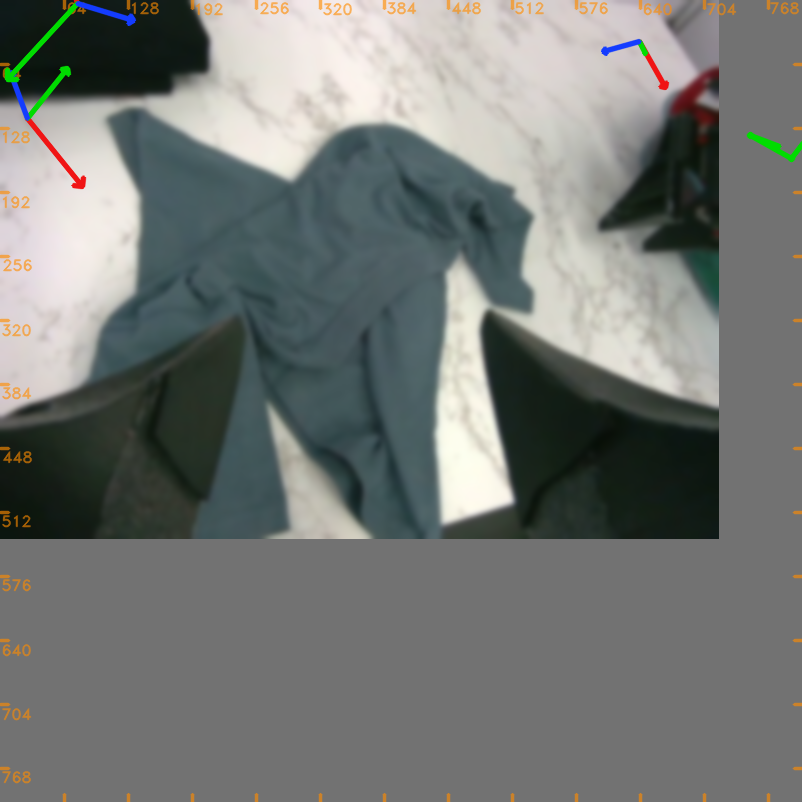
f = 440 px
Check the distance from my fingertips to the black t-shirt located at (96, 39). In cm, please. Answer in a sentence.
Measured from the fingertips, the black t-shirt located at (96, 39) is 39.4 cm away.

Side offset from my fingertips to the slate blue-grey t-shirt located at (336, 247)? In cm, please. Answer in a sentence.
Compared with the fingertips, the slate blue-grey t-shirt located at (336, 247) sits off to the side by 2.4 cm to the left.

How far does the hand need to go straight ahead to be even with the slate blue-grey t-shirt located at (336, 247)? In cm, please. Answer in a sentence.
The slate blue-grey t-shirt located at (336, 247) lies ahead of the gripper tips, along the gripper axis, by 18.8 cm.

